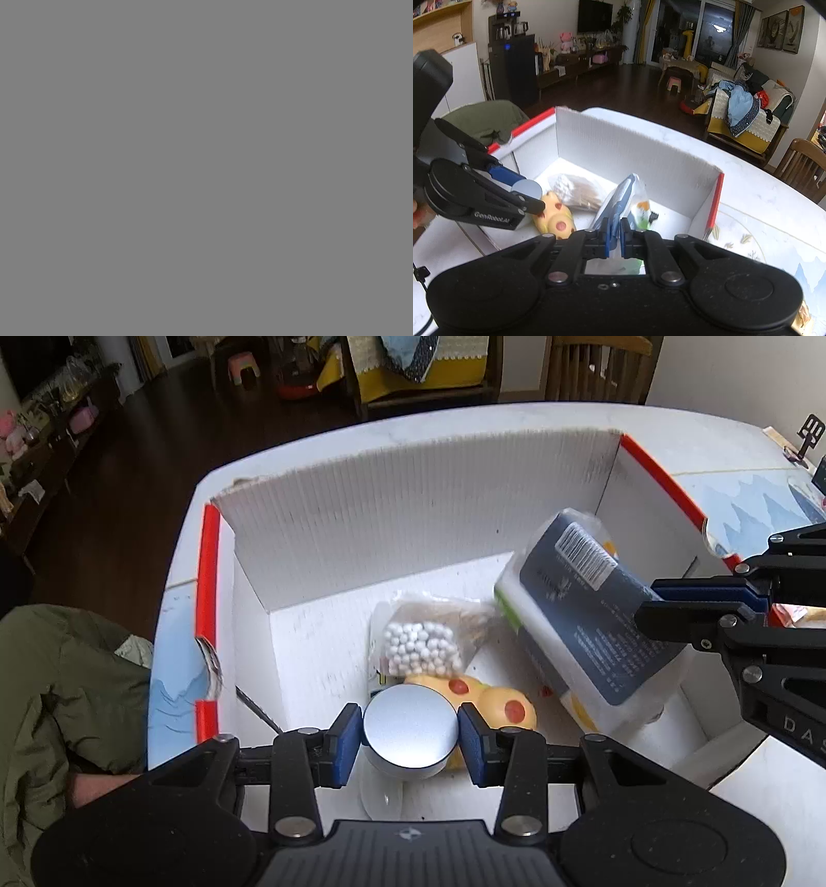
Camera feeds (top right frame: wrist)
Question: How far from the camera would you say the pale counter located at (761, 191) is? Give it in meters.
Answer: 0.360 meters

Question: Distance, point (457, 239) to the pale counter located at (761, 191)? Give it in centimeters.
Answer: 62.3 centimeters

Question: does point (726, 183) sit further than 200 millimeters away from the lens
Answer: Yep

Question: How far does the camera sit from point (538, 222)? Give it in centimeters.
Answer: 22.6 centimeters

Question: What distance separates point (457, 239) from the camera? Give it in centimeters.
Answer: 22.1 centimeters

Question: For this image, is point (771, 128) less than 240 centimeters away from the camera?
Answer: Yep

